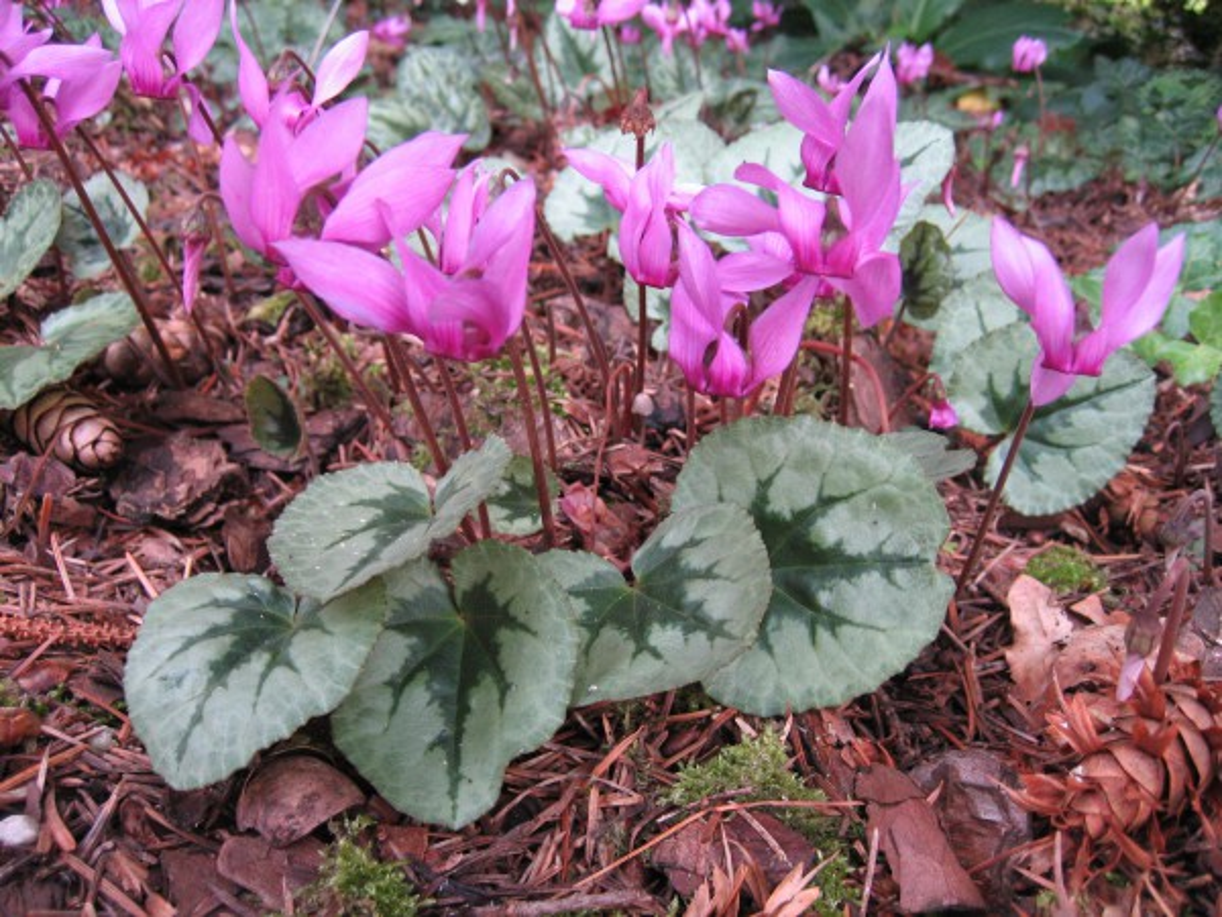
Prompt: What is the depth value of the green leaf at (825, 557)?
Response: It's roughly 30.9 centimetres from the lens.

Prompt: Before I pick it up, is the green leaf at (825, 557) wider than 13 centimetres? Answer yes or no.
Response: no

Prompt: how wide would u say the pink cyclamen flower at (442, 288) is
Response: Just about 3.9 centimetres.

